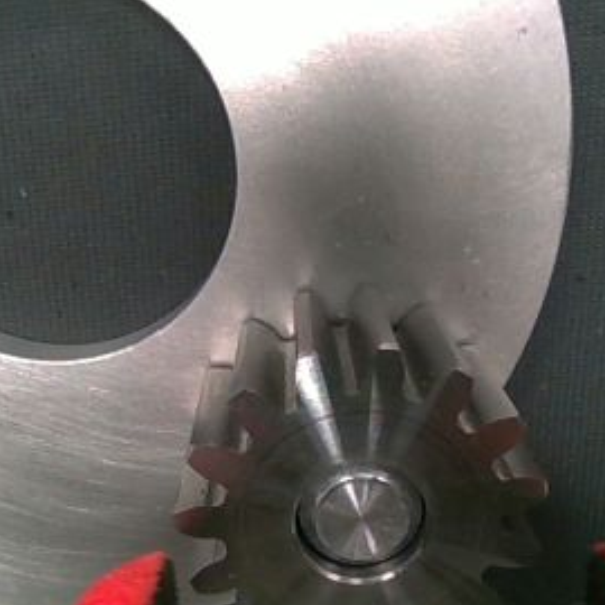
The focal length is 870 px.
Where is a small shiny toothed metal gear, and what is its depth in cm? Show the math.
Pixel: (361, 476)
Opposite edges: (190, 447), (523, 517)
Size in the image = √((523 − 190)² + (517 − 447)²) = 340 px
Actual size ≈ 3.8 cm
Distance = focal length × actual size ÷ size in the image = 870 × 3.8 ÷ 340 = 9.7 cm
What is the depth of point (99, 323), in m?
0.118
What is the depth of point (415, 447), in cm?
9.4
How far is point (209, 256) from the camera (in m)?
0.115
